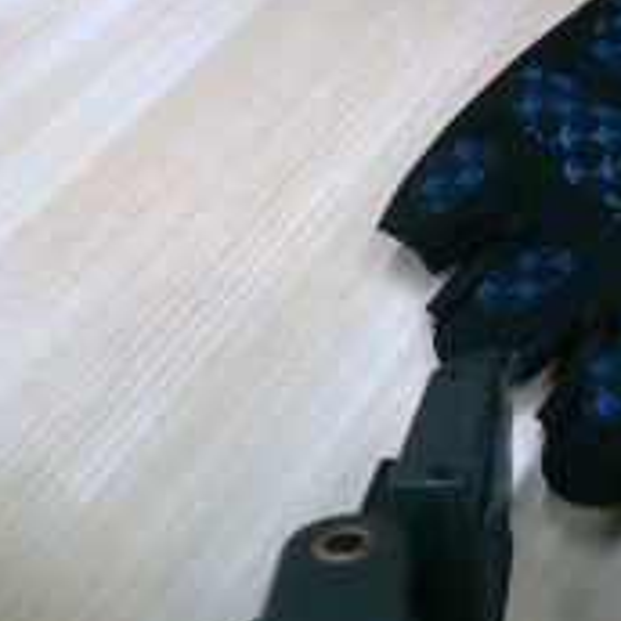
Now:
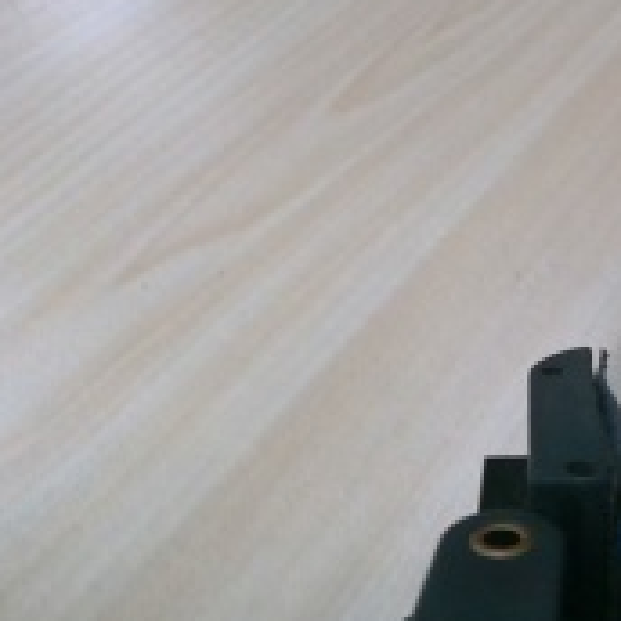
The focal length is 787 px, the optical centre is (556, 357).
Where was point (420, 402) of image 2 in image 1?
[287, 112]
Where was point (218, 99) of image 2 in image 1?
out of view
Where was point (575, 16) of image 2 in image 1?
out of view
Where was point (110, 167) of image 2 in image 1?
out of view
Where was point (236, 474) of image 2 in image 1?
[69, 194]
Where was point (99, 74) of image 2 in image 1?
out of view
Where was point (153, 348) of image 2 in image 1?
out of view
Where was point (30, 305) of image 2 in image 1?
out of view
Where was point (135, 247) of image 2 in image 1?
out of view
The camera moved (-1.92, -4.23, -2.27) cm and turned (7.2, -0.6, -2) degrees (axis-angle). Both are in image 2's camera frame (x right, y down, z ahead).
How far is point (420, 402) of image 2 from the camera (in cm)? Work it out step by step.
Match in image 1: (287, 112)
Lens distortion: small
Without the rotation = (287, 112) rotated by (-7.2, 0.6, 2) degrees = (311, 209)
Shift in y = 209 − 402 = -193 px
Pixels from centre = 209 − 357 = -148 px
Depth = (focal length × move down − pixels from centre × move ahead) ÷ shift = (787 × (-4.23) − (-148) × (-2.27)) ÷ (-193) = (-3329.01 − 335.96) ÷ (-193) = -3664.97 ÷ (-193) = 19.0 cm
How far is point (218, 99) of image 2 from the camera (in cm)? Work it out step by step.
Match in image 1: out of view, so can't triangulate
Depth by eye ≈ 26.2 cm
